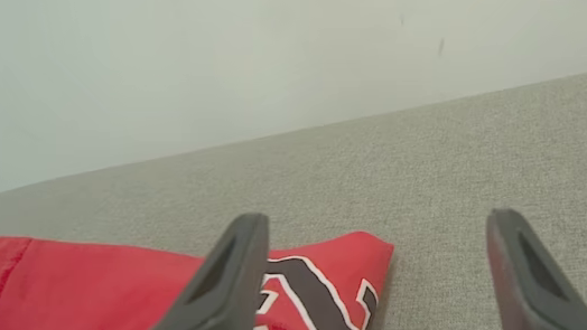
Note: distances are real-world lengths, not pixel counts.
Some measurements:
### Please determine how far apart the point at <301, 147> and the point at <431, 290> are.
0.221 metres

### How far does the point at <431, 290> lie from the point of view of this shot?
0.229 metres

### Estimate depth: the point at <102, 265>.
0.271 metres

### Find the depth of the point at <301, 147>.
0.433 metres

